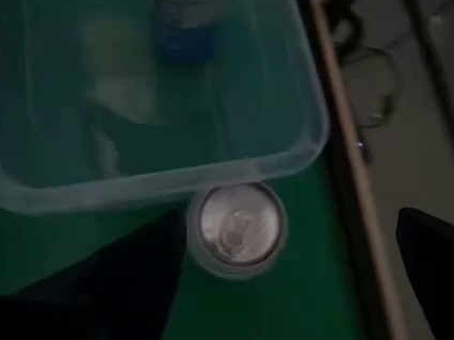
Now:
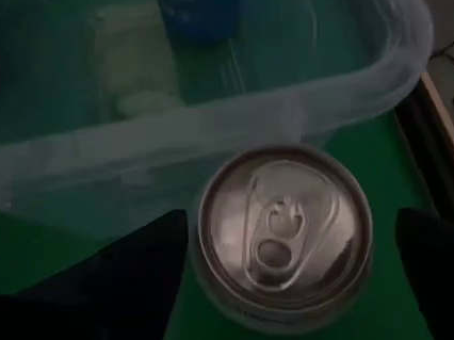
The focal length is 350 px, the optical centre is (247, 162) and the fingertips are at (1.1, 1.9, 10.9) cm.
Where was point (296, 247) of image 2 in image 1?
[246, 236]
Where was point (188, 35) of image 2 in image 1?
[173, 56]
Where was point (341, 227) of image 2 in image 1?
[270, 226]
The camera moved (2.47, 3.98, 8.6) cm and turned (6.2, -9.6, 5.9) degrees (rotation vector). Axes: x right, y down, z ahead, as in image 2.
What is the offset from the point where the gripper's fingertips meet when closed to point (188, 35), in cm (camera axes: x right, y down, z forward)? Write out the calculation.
In image 1: (173, 56)
Lens distortion: small
Without the rotation = (173, 56) rotated by (-6.2, 9.6, -5.9) degrees = (226, 103)
Shift in y = 103 - 35 = 68 px
Pixels from centre = 103 - 162 = -59 px
Depth = (focal length * move down - pixels from centre * move ahead) / shift = (350 * 3.98 - (-59) * 8.6) / 68 = (1393 - (-507.4)) / 68 = 1900.4 / 68 = 27.9 cm
Right of the camera = (x - centre x) * depth / focal length = (188 - 247) * 27.9 / 350 = -4.7 cm
Down from the camera = (y - centre y) * depth / focal length = (35 - 162) * 27.9 / 350 = -10.1 cm
From the fingertips = (right, down, depth) - fingertips = (-4.7, -10.1, 27.9) - (1.1, 1.9, 10.9) = (-5.8, -12.0, 17.0) cm
Is that point where the fingertips would close? no
